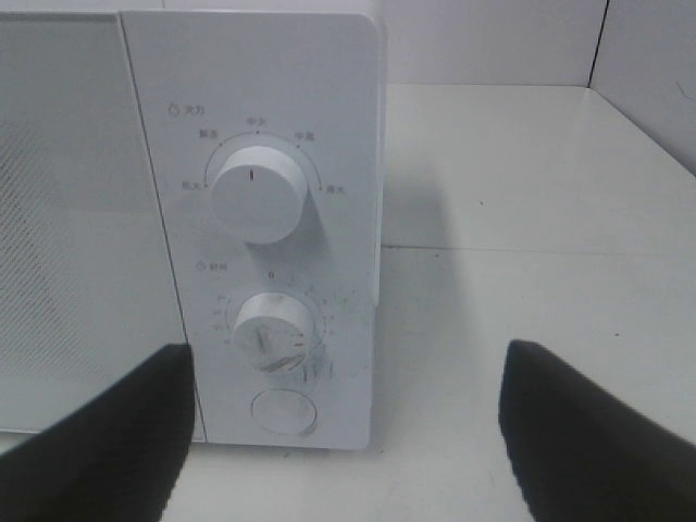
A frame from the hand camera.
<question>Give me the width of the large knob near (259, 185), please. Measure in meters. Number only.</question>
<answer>0.04</answer>
